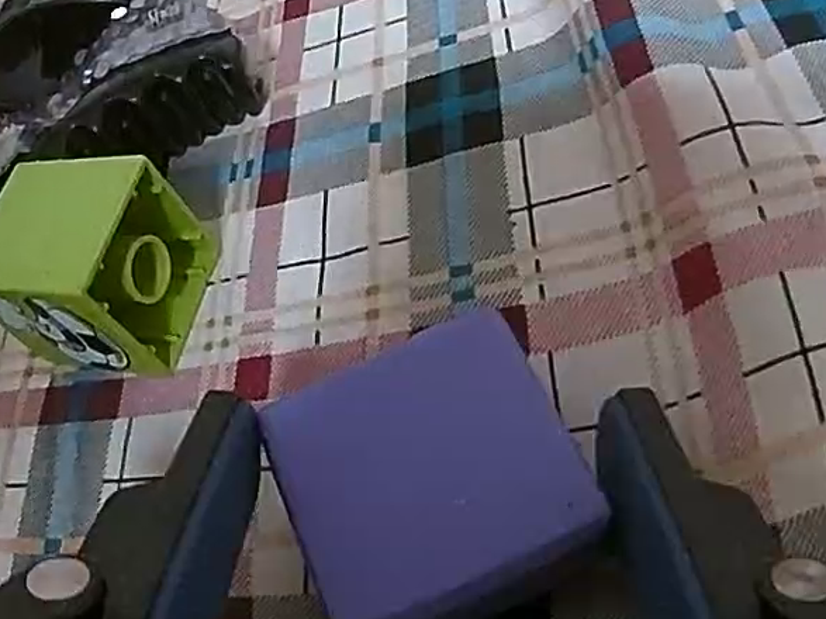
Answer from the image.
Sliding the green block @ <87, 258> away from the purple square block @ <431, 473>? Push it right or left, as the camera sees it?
Left.
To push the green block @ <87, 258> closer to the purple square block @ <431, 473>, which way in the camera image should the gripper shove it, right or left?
Right.
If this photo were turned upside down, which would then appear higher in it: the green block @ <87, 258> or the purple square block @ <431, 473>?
The purple square block.
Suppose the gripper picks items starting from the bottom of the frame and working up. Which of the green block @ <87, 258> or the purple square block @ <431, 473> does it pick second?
The green block.
